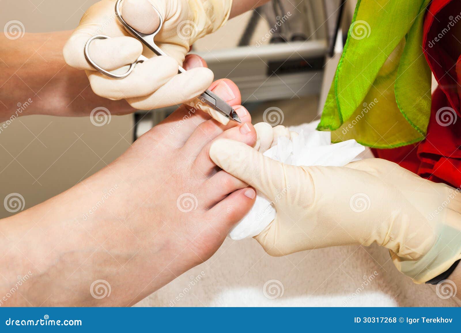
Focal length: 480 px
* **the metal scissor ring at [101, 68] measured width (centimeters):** 3.1
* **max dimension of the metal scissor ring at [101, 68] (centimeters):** 4.6
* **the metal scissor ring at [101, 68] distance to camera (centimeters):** 41.1
